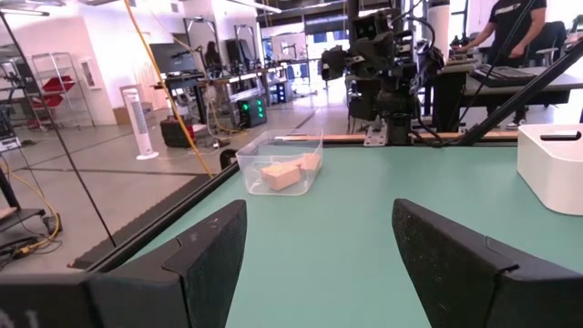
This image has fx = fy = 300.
[request] What's the extra depth of the spot at pixel 399,46 beyond the spot at pixel 199,229?
[reply] Looks like 16.7 in.
[request] Give the depth of the spot at pixel 553,64 relative to the camera.
[reply] About 22.7 in from the camera.
[request] For the spot at pixel 100,162 and the spot at pixel 383,256, whose distance to the camera is larger?
[reply] The spot at pixel 100,162, I'd say.
[request] Can you tell how far the spot at pixel 92,48 is from the camera?
[reply] The depth is 189.0 in.
